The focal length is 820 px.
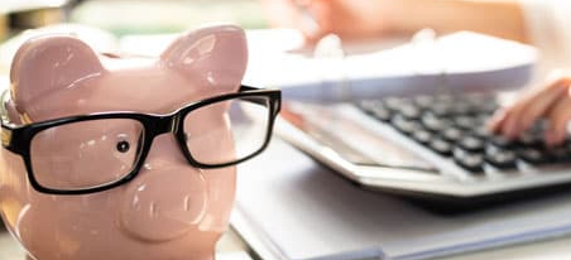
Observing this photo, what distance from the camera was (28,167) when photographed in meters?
0.31

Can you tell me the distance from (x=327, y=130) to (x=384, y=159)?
0.22 ft

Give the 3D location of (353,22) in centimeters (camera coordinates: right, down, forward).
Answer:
(8, -12, 95)

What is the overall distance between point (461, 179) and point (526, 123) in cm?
12

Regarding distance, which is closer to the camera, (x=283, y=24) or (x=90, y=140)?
(x=90, y=140)

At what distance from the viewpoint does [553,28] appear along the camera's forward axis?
106 cm

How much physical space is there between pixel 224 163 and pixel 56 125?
0.07 m

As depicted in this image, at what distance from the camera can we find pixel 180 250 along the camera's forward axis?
35cm

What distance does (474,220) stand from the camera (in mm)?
461

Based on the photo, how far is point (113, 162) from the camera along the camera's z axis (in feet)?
1.02

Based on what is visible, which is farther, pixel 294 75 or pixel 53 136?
pixel 294 75

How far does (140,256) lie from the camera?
336 millimetres

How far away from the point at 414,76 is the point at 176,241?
0.39 metres

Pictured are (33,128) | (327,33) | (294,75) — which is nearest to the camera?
(33,128)

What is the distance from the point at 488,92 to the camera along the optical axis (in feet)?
2.33

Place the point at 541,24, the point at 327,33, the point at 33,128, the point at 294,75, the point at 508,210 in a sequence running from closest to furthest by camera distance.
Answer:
the point at 33,128
the point at 508,210
the point at 294,75
the point at 327,33
the point at 541,24

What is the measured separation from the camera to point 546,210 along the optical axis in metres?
0.47

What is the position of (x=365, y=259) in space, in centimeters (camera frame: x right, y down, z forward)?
(4, 7, 42)

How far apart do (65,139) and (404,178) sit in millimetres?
196

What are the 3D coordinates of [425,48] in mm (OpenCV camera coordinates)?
(133, -78, 785)

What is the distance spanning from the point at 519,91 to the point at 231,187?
436mm

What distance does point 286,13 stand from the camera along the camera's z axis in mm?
925
